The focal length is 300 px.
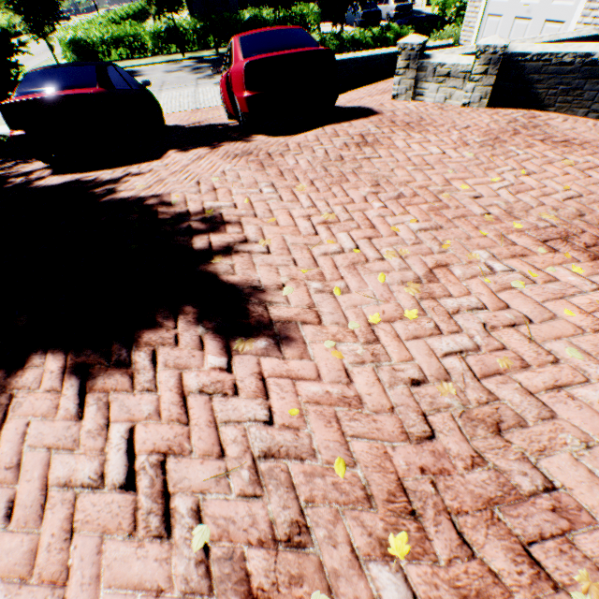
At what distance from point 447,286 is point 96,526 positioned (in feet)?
9.10

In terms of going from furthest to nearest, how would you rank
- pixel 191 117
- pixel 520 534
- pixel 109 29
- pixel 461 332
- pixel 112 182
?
pixel 109 29
pixel 191 117
pixel 112 182
pixel 461 332
pixel 520 534

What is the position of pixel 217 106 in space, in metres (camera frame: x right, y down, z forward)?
(-3.45, -8.15, 12.63)

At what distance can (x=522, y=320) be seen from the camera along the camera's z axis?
2.21 meters

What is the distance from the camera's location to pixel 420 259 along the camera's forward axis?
2734 millimetres

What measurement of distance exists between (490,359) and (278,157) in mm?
3936

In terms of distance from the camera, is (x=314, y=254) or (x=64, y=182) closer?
(x=314, y=254)

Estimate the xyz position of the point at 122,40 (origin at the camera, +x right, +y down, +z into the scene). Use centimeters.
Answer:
(-1281, -1869, 2162)

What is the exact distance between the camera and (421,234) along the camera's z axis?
2984mm

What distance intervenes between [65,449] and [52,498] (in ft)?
0.85

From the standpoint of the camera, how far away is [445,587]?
1.30 metres

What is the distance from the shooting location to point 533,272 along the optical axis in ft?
8.30

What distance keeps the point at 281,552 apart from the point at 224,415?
77 centimetres

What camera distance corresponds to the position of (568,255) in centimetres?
264

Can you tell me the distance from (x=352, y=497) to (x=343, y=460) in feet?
0.56

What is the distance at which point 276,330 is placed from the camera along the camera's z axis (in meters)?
2.31

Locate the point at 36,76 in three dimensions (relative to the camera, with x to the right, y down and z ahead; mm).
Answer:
(-4869, -4125, 5535)

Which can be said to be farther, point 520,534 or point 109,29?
point 109,29

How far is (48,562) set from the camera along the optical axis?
57.6 inches

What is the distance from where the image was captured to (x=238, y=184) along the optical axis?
403cm

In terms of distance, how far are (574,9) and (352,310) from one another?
10174mm

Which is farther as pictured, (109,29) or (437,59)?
(109,29)

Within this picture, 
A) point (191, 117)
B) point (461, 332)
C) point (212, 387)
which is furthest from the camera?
point (191, 117)
